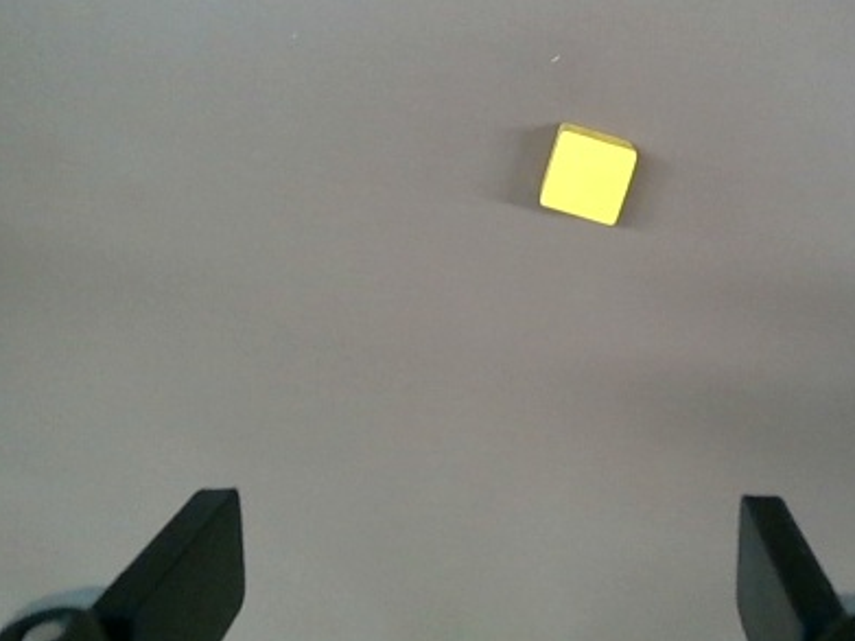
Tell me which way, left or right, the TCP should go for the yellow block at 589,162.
right

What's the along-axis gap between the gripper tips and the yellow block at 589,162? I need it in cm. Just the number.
36.9

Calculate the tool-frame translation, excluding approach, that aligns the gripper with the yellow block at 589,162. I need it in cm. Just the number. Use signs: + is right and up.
[3.6, 4.6]

